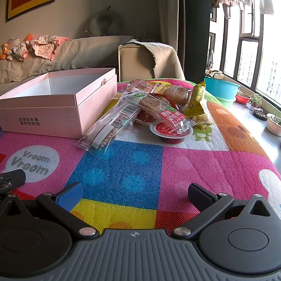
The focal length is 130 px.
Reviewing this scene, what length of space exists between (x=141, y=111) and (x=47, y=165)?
177mm

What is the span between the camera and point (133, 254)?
4.0 centimetres

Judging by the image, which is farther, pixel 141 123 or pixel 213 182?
pixel 141 123

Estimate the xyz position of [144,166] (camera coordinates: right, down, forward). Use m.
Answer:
(0.005, 0.033, 0.164)

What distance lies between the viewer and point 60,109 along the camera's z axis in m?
0.171

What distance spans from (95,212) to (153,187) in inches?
2.69

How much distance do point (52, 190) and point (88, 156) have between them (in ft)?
0.226

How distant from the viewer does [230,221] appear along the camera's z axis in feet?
0.171

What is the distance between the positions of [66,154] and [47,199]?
114 mm

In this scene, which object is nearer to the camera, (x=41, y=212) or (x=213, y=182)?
(x=41, y=212)

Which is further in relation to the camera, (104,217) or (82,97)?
(82,97)

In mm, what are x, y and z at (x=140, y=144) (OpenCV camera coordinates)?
(0, 6, 194)

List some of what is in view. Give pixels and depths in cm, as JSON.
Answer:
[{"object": "play mat", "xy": [133, 164], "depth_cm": 16.6}]

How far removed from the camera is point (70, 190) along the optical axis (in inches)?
3.79

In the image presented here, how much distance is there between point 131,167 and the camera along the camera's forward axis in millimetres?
162

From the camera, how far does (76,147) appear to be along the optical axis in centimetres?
18.5

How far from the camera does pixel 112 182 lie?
5.67 inches

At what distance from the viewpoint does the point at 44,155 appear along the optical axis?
0.167 metres
